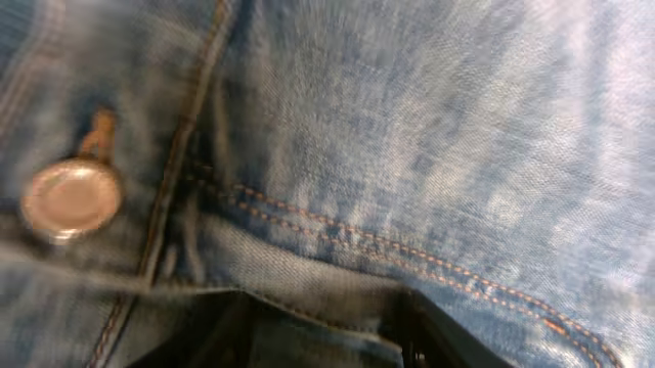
Horizontally, is the gripper on the left of the fabric seen at x=430, y=153? Reply YES or NO.
Answer:
YES
Does the metal button seen at x=70, y=196 lie to the right of the gripper in the frame? Reply YES or NO.
Answer:
NO
Which vertical image direction should the gripper follow to line up with the metal button seen at x=70, y=196?
Answer:
Up
Advancing 0.01 meters: do the gripper fingertips pass the fabric seen at x=430, y=153? Reply YES or NO.
Answer:
NO
